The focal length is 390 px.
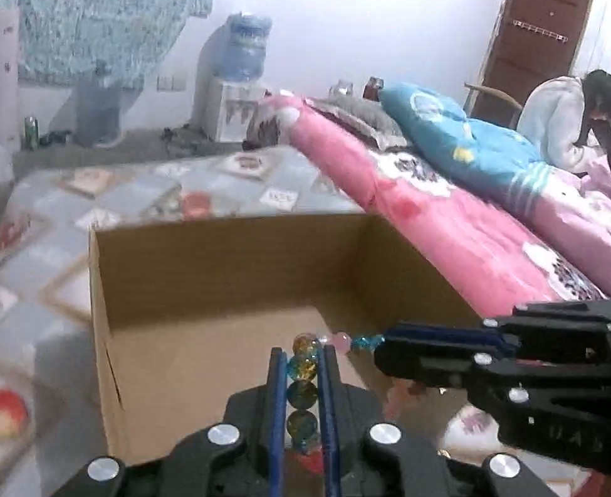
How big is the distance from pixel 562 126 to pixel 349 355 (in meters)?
1.395

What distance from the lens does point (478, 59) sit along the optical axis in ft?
8.813

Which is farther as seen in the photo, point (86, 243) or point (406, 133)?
point (406, 133)

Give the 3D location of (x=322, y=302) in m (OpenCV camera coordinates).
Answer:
(0.020, 0.064, 0.452)

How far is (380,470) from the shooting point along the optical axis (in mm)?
69

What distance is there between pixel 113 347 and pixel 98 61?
1998mm

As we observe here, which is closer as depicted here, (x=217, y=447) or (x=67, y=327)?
(x=217, y=447)

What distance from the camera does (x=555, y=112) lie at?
124.1 cm

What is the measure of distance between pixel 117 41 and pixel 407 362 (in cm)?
219.0

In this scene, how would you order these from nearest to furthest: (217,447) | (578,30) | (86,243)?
1. (217,447)
2. (86,243)
3. (578,30)

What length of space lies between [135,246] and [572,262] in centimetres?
77.7

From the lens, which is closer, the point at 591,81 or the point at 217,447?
the point at 217,447

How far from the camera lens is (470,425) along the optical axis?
0.340m

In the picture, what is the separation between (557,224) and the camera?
67.6 centimetres

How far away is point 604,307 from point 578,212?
0.677 meters

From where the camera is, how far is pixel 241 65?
191.1 cm

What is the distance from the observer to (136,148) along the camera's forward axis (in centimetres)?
189.7

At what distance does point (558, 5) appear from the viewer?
6.613 feet

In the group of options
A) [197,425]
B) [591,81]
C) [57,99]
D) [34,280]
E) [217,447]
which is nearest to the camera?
[217,447]

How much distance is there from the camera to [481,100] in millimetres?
2216

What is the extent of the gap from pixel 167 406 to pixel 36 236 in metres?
0.320

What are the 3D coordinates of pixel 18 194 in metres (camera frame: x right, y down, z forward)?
(-0.468, -0.096, 0.499)

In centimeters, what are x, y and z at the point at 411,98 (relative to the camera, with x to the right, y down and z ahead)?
(28.0, -39.7, 93.9)
